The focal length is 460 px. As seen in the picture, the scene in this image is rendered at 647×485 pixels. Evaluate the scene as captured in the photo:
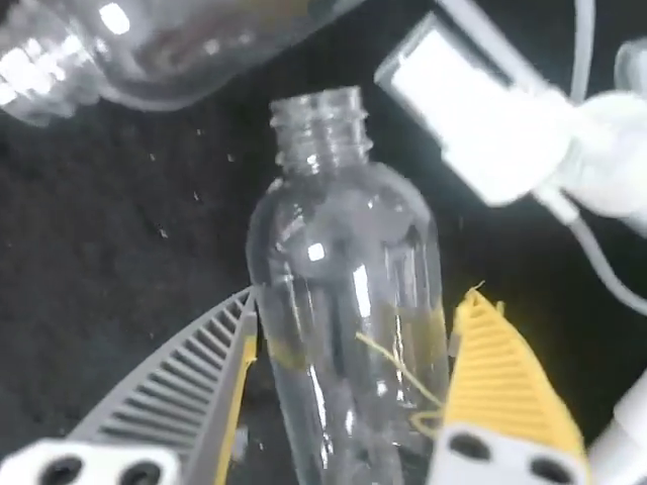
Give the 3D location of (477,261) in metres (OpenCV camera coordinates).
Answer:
(0.047, 0.007, 0.131)

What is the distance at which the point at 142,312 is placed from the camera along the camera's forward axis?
0.448 feet

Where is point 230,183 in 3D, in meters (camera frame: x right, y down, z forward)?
(-0.022, -0.015, 0.126)

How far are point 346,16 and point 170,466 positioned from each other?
4.14 inches

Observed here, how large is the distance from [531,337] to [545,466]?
70 mm

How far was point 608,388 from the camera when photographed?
0.142 metres

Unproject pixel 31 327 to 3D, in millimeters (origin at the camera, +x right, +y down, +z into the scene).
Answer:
(-83, 27, 137)

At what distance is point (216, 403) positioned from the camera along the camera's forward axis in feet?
0.292

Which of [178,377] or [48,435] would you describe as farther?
[48,435]

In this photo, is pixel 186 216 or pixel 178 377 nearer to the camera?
pixel 178 377

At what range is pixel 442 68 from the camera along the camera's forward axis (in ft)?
0.377

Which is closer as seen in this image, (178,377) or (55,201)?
(178,377)

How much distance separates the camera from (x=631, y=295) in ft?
0.437

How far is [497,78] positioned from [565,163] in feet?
0.091

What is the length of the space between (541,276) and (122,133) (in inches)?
4.83

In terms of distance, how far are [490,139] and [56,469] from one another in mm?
115

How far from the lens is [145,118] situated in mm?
121

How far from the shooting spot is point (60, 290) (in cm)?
13.4

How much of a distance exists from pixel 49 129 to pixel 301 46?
70mm

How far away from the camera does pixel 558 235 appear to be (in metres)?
0.130

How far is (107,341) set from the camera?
13.9 cm
